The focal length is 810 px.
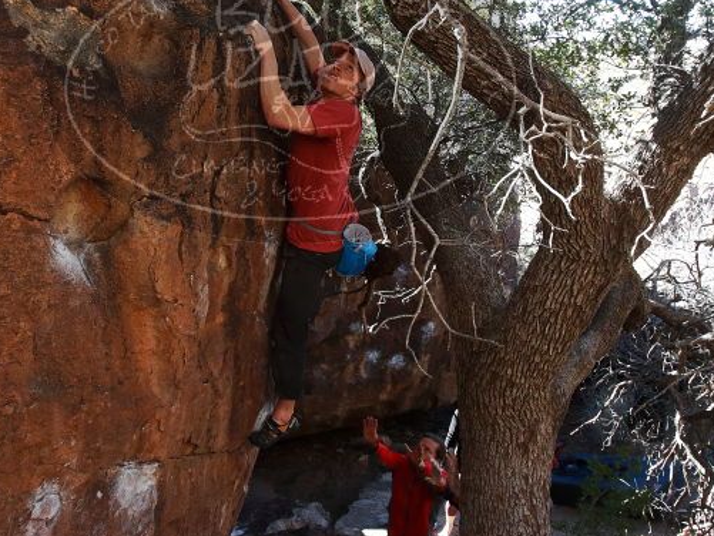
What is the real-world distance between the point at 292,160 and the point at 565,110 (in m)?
1.79

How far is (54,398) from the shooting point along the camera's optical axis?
3.09 m

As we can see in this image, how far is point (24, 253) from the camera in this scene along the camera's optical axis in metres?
2.93

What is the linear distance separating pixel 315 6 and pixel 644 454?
496cm

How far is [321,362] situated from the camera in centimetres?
723

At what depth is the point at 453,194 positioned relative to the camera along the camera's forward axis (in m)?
5.72

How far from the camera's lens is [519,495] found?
5086 mm

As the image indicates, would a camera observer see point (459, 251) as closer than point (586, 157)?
No

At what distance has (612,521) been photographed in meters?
6.91

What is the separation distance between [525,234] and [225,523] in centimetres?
829

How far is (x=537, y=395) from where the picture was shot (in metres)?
5.13

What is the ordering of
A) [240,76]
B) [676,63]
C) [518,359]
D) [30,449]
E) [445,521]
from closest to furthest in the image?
[30,449], [240,76], [518,359], [676,63], [445,521]

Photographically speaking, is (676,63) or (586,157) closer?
(586,157)

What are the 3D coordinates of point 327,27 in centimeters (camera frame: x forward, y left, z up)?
(470, 17, 140)

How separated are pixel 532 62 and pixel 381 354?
3618mm

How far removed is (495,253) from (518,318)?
43 centimetres

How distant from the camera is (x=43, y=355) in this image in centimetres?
303

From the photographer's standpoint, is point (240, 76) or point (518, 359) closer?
point (240, 76)

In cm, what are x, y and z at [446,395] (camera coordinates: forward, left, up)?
(836, -90, -128)

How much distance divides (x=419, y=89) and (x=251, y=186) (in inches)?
110

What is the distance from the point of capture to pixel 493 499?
16.7ft

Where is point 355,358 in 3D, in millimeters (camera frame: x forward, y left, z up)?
(7398, 19, -814)

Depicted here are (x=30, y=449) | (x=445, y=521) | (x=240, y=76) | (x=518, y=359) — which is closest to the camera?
(x=30, y=449)
